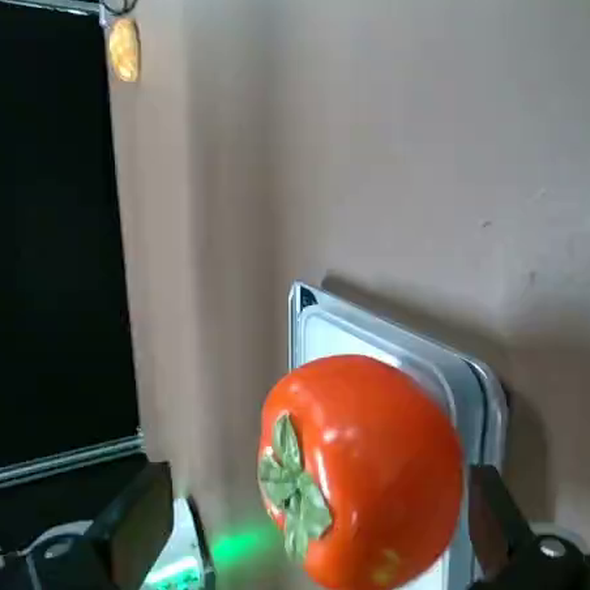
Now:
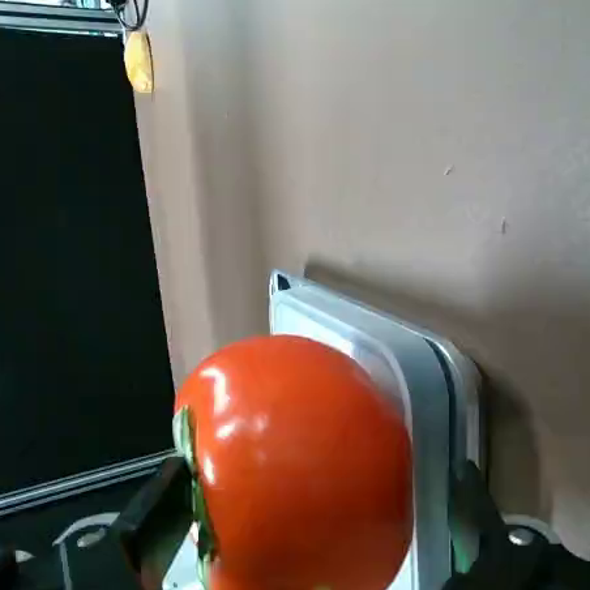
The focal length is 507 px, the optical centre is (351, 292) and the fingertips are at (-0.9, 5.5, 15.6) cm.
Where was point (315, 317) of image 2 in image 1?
[359, 335]
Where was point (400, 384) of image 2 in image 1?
[448, 399]
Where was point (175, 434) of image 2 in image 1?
[274, 435]
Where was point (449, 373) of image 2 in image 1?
[485, 391]
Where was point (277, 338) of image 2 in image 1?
[351, 358]
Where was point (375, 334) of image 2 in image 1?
[424, 356]
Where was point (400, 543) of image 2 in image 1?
[447, 531]
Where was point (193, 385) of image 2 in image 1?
[287, 396]
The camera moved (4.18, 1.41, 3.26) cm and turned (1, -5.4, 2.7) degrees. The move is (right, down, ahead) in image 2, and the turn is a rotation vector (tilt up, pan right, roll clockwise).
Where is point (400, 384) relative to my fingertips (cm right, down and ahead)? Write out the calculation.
In image 1: (448, 399)
Lens distortion: small
With the camera's turn undone = (448, 399) rotated by (-1, 5.4, -2.7) degrees = (504, 405)
Disparity in x = 504 - 400 = 104 px
Pixels from centre = 504 - 351 = 153 px
Depth = (focal length × move right - pixels from centre × move ahead) / disparity = (507 × 4.18 - 153 × 3.26) / 104 = (2119.26 - 498.78) / 104 = 1620.48 / 104 = 15.6 cm
Right of the camera = (x - centre x) × depth / focal length = (400 - 351) × 15.6 / 507 = 1.5 cm
Down from the camera = (y - centre y) × depth / focal length = (384 - 292) × 15.6 / 507 = 2.8 cm
From the fingertips = (right, down, depth) - fingertips = (1.5, 2.8, 15.6) - (-0.9, 5.5, 15.6) = (2.4, -2.7, 0.0) cm
Between the fingers? no
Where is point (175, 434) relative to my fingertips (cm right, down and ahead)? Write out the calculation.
In image 1: (274, 435)
Lens distortion: small
With the camera's turn undone = (274, 435) rotated by (-1, 5.4, -2.7) degrees = (329, 446)
Disparity in x = 329 - 175 = 154 px
Pixels from centre = 329 - 351 = -22 px
Depth = (focal length × move right - pixels from centre × move ahead) / disparity = (507 × 4.18 - (-22) × 3.26) / 154 = (2119.26 - (-71.72)) / 154 = 2190.98 / 154 = 14.2 cm
Right of the camera = (x - centre x) × depth / focal length = (175 - 351) × 14.2 / 507 = -4.9 cm
Down from the camera = (y - centre y) × depth / focal length = (434 - 292) × 14.2 / 507 = 4.0 cm
From the fingertips = (right, down, depth) - fingertips = (-4.9, 4.0, 14.2) - (-0.9, 5.5, 15.6) = (-4.0, -1.5, -1.4) cm
Between the fingers? maybe
